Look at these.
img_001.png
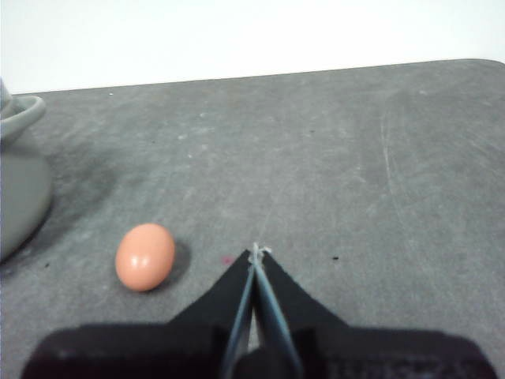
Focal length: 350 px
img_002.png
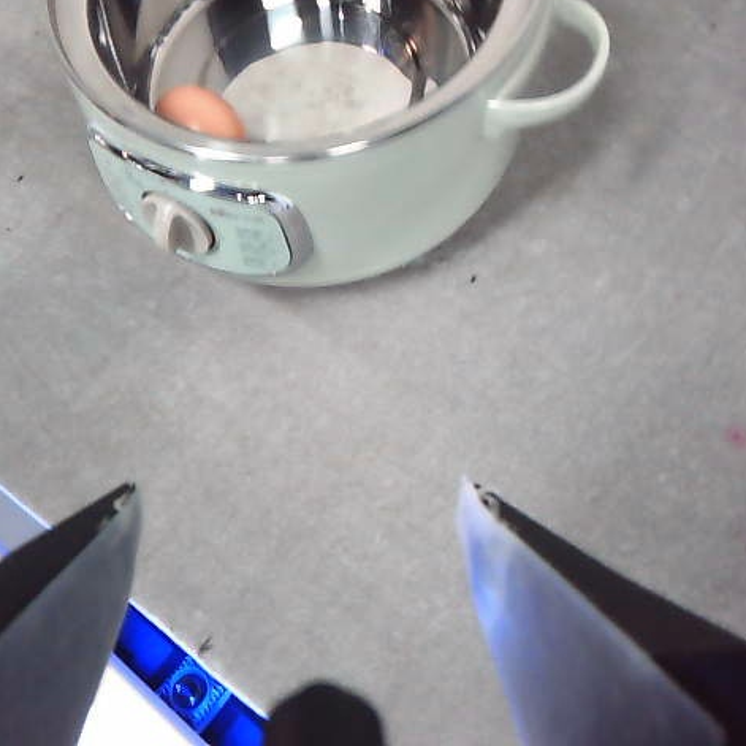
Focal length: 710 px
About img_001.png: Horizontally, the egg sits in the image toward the left.
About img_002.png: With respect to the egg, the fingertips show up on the right side of the frame.
